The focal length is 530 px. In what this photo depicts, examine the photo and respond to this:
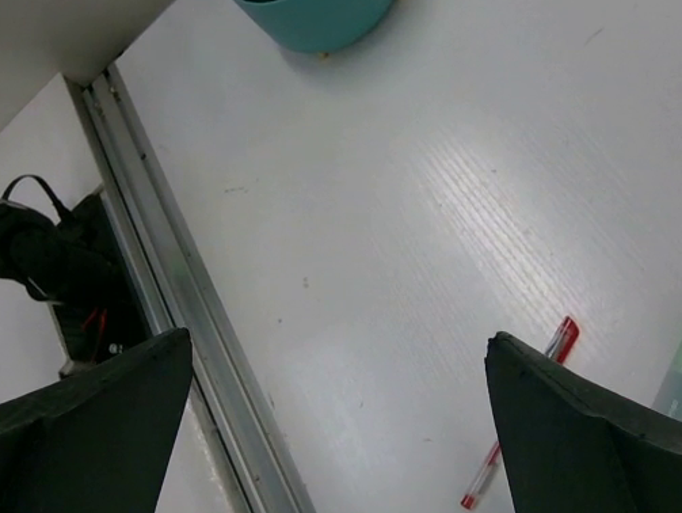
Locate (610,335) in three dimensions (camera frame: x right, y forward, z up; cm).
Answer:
(17.9, 34.4, -5.3)

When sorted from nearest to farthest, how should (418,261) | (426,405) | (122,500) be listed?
(122,500)
(426,405)
(418,261)

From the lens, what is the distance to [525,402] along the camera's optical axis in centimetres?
11.2

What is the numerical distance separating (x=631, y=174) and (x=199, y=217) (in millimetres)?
381

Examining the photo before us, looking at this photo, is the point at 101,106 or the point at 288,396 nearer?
the point at 288,396

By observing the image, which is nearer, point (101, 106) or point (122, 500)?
point (122, 500)

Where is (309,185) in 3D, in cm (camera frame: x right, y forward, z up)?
(-2.8, 48.0, 6.3)

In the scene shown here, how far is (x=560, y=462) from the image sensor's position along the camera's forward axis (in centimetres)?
9.2

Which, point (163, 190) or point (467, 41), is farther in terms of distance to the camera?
point (163, 190)

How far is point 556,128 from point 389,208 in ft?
0.460

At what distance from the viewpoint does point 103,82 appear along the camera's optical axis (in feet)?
2.201

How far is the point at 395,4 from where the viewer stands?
48.2 cm

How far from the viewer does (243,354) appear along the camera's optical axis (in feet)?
1.551

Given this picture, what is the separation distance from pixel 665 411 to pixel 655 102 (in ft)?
0.688

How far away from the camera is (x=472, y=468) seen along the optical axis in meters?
0.364

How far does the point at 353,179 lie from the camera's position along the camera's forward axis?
1.510 ft

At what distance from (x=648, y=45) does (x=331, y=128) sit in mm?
255

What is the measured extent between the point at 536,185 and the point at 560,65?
0.314 ft

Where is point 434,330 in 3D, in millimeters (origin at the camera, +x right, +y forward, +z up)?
(71, 399, -56)

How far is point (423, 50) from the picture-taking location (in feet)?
1.501

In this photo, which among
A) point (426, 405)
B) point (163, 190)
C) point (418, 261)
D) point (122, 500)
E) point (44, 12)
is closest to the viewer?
point (122, 500)

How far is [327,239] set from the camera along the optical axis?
0.459m

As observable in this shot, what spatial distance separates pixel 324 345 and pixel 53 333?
338 millimetres
